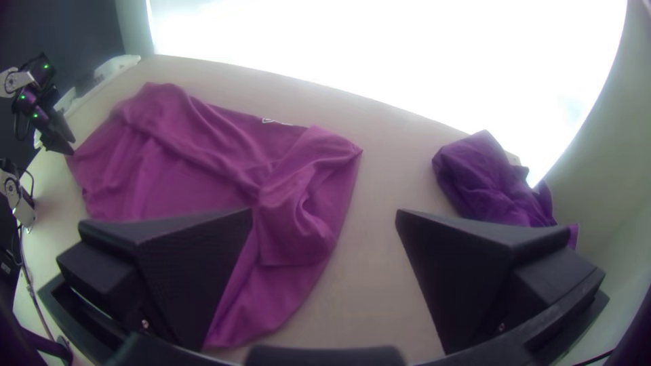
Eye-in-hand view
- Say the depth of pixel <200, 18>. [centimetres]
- 72 cm
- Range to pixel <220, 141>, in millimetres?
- 344 mm
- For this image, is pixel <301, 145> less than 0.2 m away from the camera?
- no
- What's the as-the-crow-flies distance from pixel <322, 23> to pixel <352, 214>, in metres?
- 0.55 m
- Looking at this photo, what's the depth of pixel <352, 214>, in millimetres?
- 290 mm
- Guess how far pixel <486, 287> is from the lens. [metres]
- 0.04 m
